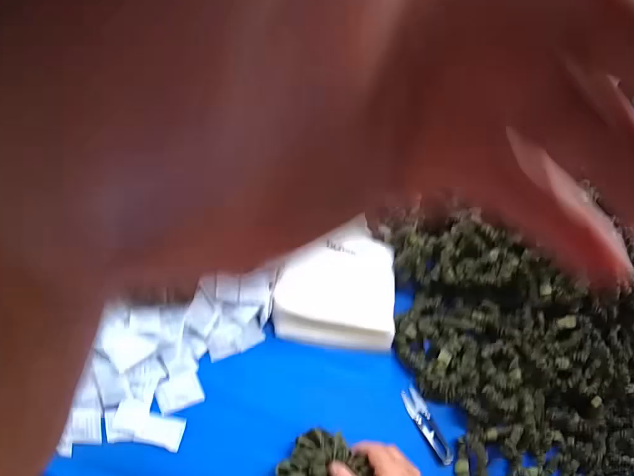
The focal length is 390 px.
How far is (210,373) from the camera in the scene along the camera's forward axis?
382mm

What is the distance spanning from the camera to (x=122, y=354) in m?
0.345

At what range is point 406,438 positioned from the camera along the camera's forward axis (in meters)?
0.384

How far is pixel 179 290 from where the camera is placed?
380mm

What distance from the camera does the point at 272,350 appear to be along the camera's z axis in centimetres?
42.0

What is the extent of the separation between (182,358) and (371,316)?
0.717 feet

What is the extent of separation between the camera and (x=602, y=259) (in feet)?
0.340

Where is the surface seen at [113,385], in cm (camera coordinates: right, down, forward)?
(-20.2, 14.3, 32.5)

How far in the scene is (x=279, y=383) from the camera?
0.395m

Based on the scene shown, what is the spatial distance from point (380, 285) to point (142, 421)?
0.313m

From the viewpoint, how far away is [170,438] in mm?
320

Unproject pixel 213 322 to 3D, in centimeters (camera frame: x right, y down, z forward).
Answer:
(-11.3, 9.1, 40.4)

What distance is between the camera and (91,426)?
298 millimetres

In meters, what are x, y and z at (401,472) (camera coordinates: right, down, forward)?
(0.080, 0.205, 0.294)
